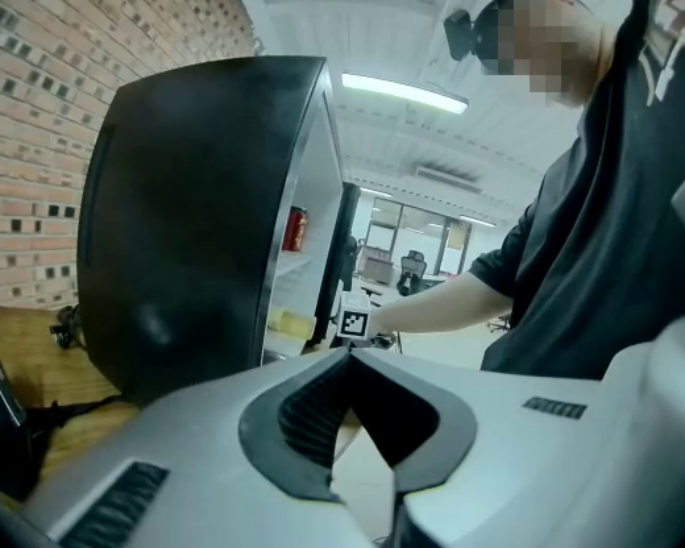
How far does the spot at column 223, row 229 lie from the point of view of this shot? ~159 mm
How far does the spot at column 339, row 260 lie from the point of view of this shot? ~603 mm
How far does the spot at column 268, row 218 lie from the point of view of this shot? ~160 mm
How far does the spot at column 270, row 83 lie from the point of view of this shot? ~134 mm
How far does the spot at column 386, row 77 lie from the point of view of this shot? ~1320 mm
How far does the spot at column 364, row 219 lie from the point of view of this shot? ~4055 mm
